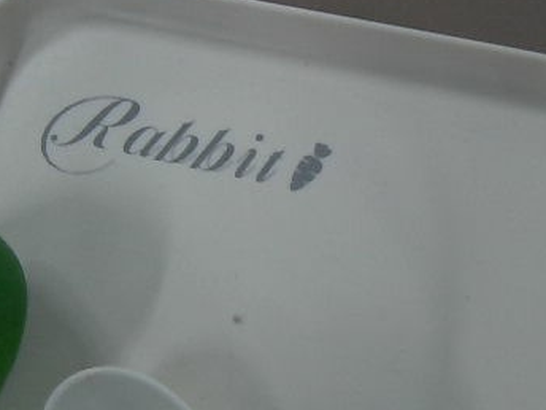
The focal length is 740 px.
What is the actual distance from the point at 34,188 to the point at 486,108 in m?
0.138

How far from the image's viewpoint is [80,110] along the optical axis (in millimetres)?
236

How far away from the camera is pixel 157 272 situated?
8.50 inches

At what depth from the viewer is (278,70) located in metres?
0.232

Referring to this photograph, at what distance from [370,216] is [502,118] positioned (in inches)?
2.00

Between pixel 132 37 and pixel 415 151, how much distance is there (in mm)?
98

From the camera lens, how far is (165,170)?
22.6cm

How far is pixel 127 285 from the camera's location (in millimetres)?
216

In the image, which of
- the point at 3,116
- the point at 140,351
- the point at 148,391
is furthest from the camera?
the point at 3,116

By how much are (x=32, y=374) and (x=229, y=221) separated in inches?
2.68

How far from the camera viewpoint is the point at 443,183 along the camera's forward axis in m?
0.213

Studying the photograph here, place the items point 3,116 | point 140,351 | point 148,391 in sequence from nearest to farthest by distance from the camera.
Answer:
point 148,391 < point 140,351 < point 3,116

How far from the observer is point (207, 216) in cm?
21.9

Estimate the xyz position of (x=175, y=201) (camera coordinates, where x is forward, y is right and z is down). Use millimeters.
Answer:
(222, -29, -1)

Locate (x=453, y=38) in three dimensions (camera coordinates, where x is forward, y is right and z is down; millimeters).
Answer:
(218, 54, -50)

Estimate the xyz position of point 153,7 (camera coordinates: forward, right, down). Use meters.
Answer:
(0.239, -0.038, -0.063)

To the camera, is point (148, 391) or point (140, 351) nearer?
point (148, 391)

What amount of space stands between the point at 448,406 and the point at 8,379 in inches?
4.74

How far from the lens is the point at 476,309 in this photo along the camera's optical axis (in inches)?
7.88

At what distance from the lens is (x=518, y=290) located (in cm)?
20.0

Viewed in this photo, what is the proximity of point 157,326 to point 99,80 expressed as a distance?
0.081 m

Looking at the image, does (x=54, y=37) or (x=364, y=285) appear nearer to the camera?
(x=364, y=285)

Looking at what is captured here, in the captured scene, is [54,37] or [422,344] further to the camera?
[54,37]
